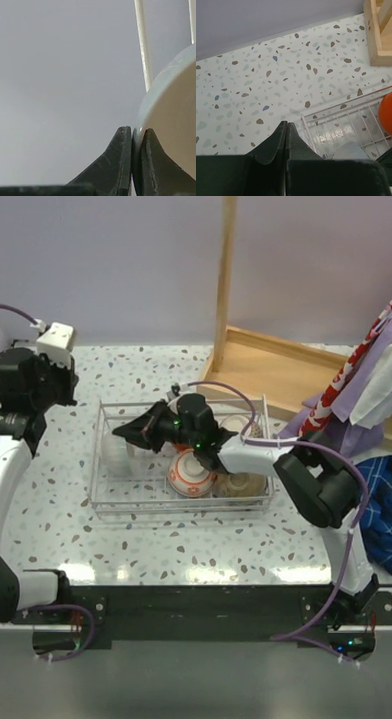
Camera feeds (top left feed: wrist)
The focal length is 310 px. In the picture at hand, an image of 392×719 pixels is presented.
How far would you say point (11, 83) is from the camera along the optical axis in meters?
0.564

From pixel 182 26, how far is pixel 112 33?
124 mm

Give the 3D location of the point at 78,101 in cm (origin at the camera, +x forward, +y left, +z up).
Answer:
(58.7, 3.5, -0.7)

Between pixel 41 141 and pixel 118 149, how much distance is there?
1.718 ft

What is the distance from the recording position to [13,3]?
507mm

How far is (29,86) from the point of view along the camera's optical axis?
568 mm

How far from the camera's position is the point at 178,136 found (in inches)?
6.08

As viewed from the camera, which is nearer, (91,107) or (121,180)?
(121,180)

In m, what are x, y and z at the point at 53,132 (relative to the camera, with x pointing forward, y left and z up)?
(0.612, 0.084, -0.068)

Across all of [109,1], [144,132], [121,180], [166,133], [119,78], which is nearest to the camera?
[121,180]

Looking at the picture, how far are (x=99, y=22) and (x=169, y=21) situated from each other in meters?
0.121

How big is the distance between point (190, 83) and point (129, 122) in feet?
1.547

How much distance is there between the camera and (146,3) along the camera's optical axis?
20.11 inches

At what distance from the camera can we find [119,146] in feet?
0.376

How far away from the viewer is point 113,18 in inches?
20.51

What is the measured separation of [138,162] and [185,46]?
0.465 meters

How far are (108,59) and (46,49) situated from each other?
10.9 cm

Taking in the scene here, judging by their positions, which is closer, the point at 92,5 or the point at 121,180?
the point at 121,180

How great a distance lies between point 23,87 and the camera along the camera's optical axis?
1.864ft

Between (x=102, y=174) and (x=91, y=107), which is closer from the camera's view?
(x=102, y=174)

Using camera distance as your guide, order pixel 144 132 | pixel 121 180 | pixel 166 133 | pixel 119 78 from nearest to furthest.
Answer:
pixel 121 180 → pixel 144 132 → pixel 166 133 → pixel 119 78

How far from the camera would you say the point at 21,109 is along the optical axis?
1.923ft

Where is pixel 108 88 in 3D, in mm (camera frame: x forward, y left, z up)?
(578, -20, 18)
